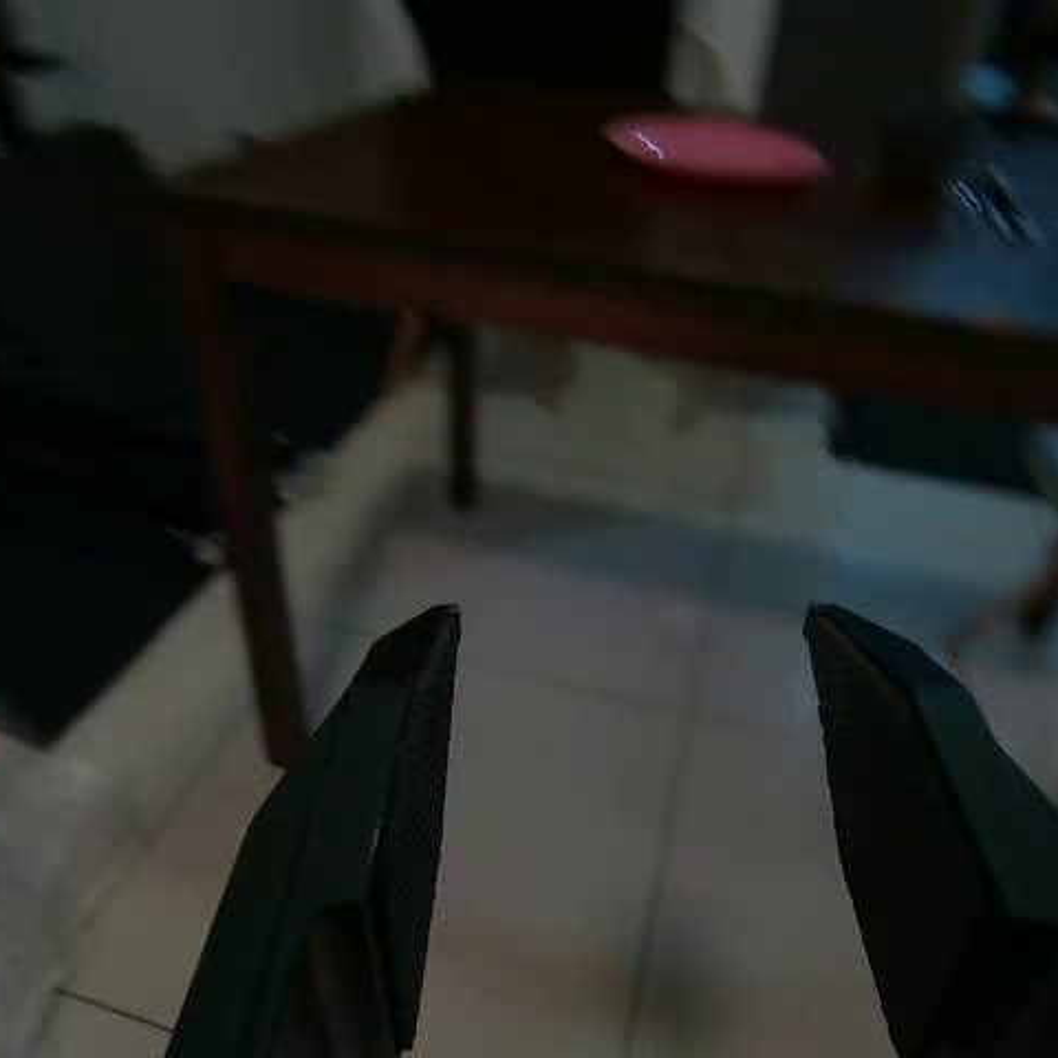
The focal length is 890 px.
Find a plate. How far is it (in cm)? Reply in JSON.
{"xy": [717, 148], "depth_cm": 90.1}
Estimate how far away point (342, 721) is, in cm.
8.5
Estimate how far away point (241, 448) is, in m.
0.790
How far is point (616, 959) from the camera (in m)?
0.871
